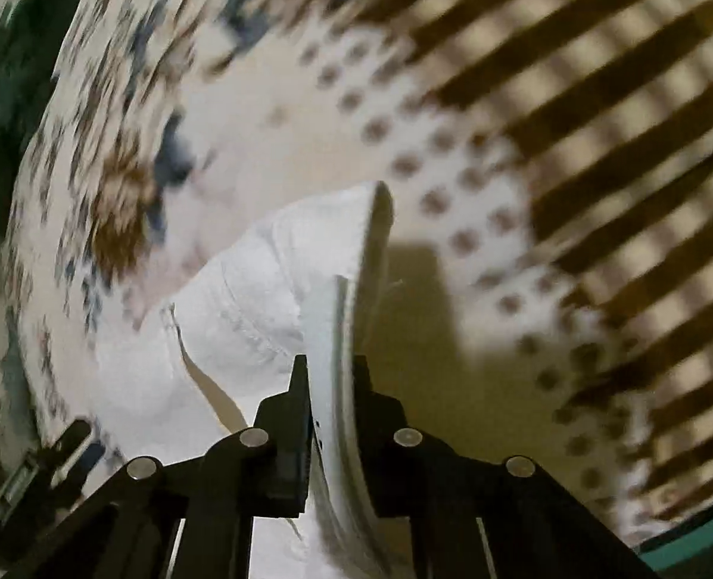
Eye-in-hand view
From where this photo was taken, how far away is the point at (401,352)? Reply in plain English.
The photo places the point at (401,352) at a depth of 0.200 metres.

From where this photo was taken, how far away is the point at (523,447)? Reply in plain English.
The photo places the point at (523,447) at a depth of 0.170 metres.

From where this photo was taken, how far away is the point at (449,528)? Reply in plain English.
The photo places the point at (449,528) at a depth of 0.055 metres.

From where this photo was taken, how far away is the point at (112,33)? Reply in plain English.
The photo places the point at (112,33) at a depth of 0.416 metres.

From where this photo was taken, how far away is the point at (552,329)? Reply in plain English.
The photo places the point at (552,329) at a depth of 0.164 metres.

